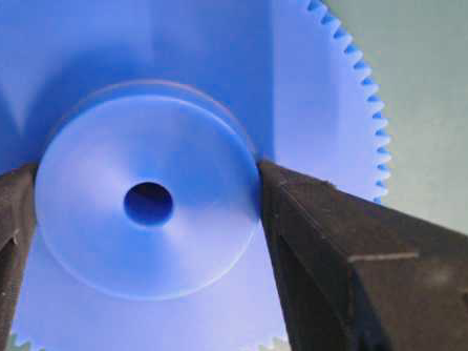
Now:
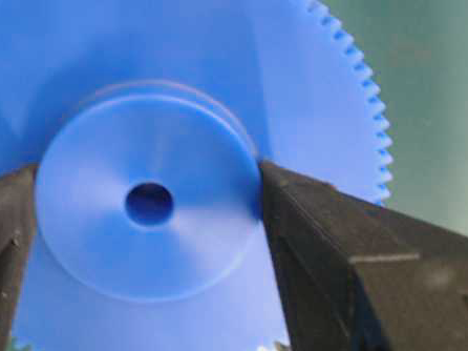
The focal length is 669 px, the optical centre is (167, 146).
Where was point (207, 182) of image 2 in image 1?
moved
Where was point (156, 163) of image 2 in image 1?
moved
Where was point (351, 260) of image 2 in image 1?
on the gripper
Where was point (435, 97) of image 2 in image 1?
out of view
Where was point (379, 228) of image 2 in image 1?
on the gripper
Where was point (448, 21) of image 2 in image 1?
out of view
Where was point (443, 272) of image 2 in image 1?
on the gripper
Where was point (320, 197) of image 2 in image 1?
on the gripper
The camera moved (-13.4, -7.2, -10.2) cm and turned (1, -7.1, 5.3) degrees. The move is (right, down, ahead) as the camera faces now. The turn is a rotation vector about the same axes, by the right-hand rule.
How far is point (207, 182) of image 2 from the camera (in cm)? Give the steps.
In image 1: it moved, so can't triangulate
Depth by eye ≈ 14.9 cm
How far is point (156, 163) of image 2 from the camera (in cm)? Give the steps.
In image 1: it moved, so can't triangulate
Depth by eye ≈ 15.0 cm
